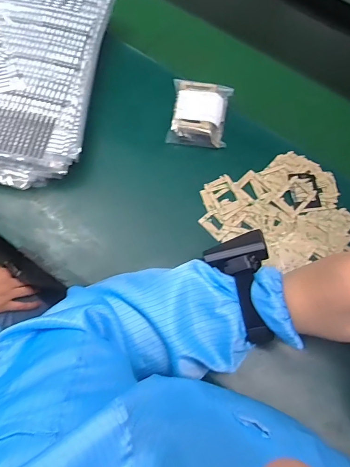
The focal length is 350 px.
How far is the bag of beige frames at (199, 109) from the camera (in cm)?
52.8
